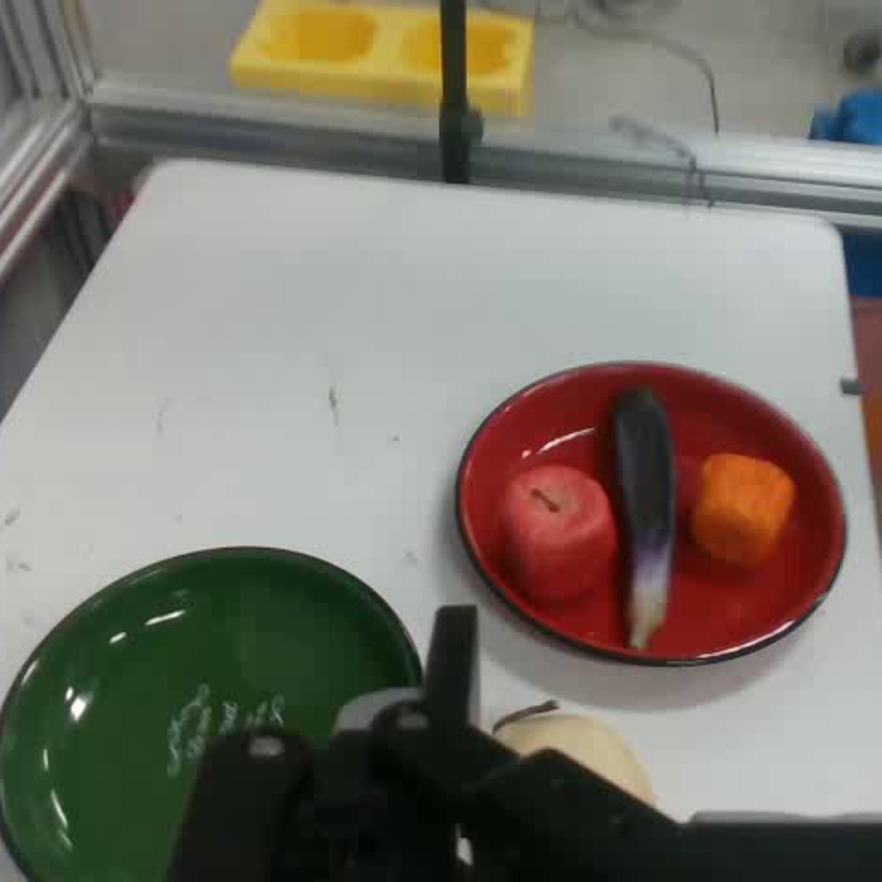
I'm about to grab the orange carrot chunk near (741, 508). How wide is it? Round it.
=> Something like 6 centimetres.
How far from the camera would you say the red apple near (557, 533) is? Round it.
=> I'd say 63 centimetres.
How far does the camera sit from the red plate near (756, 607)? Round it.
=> It's 67 centimetres away.
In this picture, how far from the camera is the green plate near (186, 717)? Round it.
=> That's 61 centimetres.
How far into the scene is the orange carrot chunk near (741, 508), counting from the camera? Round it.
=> Around 66 centimetres.
